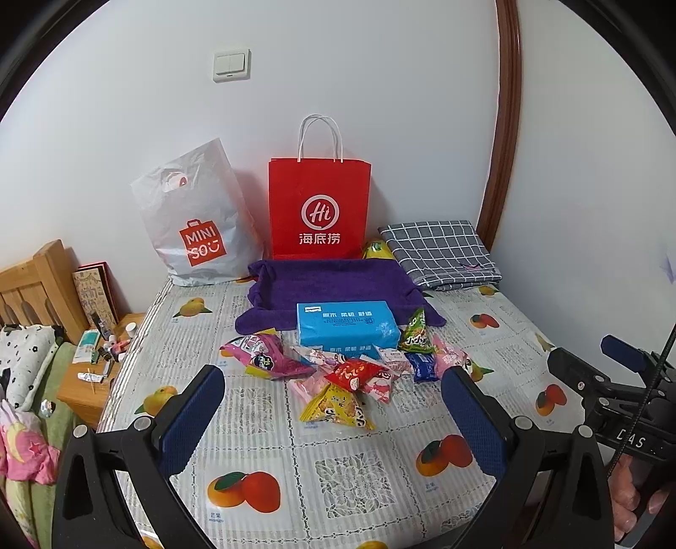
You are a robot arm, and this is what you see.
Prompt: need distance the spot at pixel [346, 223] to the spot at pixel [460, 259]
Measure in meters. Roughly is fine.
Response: It's about 0.36 metres.

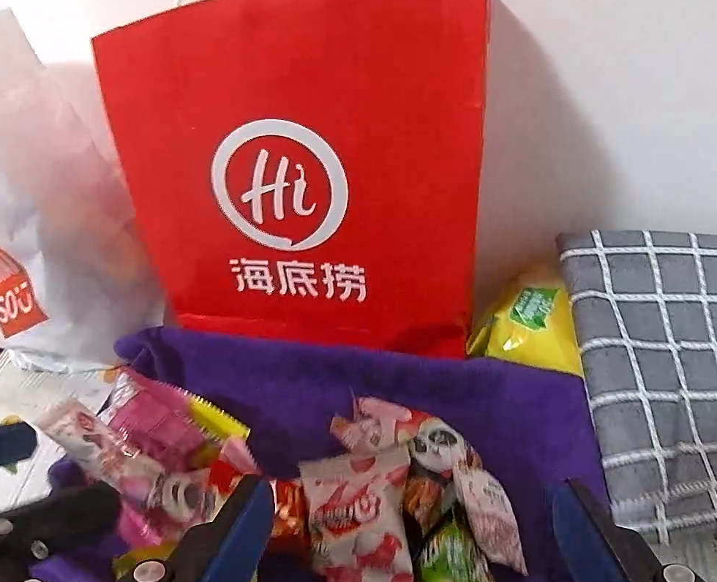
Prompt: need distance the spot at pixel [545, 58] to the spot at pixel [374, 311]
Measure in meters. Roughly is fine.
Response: It's about 0.21 metres.

